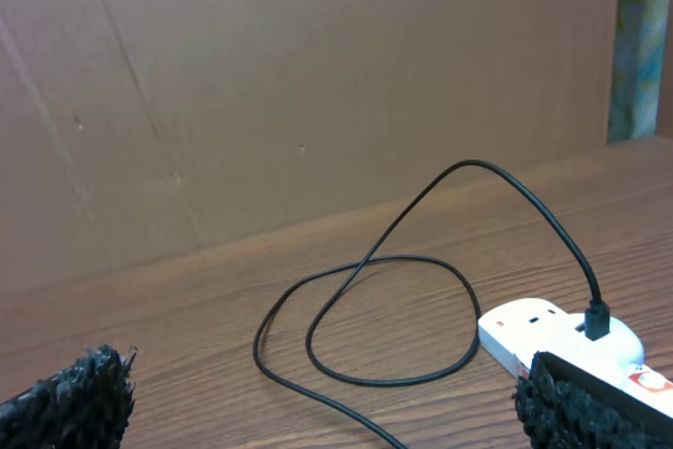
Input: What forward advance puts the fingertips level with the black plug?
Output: I'd say 4.9 inches.
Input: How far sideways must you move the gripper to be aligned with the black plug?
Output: About 6.2 inches to the right, I think.
